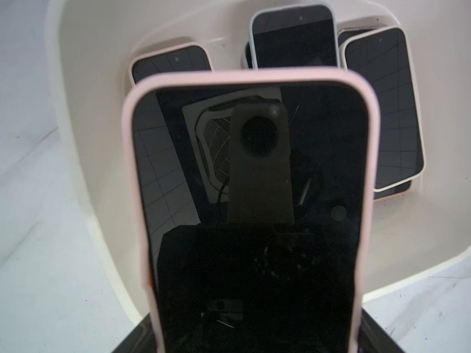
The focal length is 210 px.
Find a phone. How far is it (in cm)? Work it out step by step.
Position in the image: (292, 32)
Edges: (249, 37), (336, 35)
Span in the image = √((336 − 249)² + (37 − 35)²) = 87 px
True span ≈ 7.6 cm
Depth = focal length × true span ÷ span in the image = 210 × 7.6 ÷ 87 = 18.3 cm
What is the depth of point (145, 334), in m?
0.074
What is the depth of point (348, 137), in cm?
6.4
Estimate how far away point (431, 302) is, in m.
0.309
